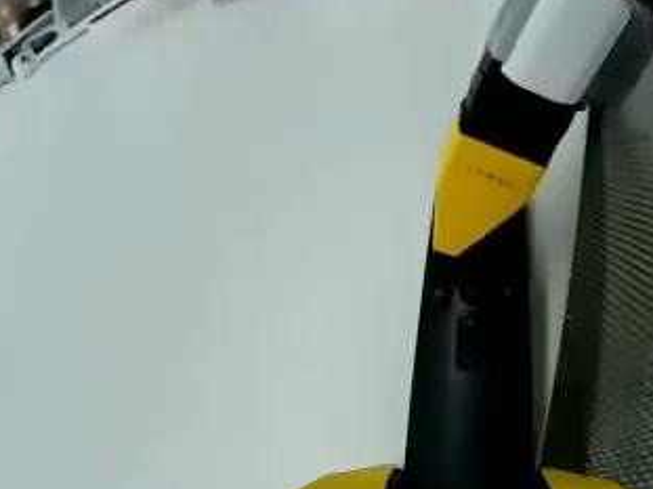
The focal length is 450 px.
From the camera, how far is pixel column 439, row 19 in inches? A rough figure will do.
13in
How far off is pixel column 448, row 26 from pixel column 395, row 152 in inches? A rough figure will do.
6in
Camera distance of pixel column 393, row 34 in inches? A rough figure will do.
12in
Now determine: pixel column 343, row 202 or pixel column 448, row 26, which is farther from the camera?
pixel column 448, row 26
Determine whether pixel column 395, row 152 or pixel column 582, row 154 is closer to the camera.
pixel column 582, row 154
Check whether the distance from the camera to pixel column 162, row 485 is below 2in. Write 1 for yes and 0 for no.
0
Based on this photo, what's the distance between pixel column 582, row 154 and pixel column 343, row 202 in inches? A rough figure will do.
5in
